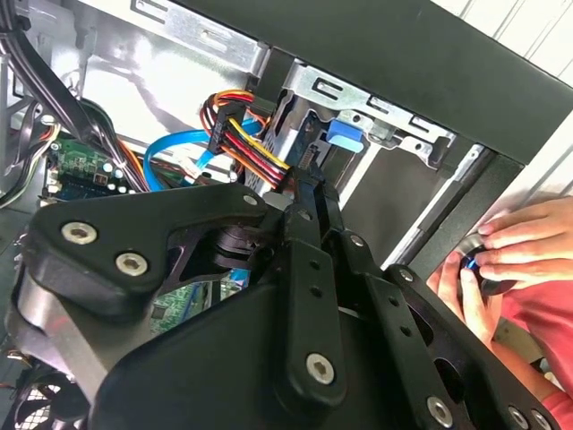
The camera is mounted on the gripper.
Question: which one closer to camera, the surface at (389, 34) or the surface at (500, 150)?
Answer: surface at (389, 34)

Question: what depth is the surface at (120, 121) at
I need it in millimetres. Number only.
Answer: 305

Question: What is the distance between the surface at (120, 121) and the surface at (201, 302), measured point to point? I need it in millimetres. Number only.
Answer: 185

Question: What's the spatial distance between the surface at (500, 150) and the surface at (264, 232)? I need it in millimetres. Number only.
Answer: 120

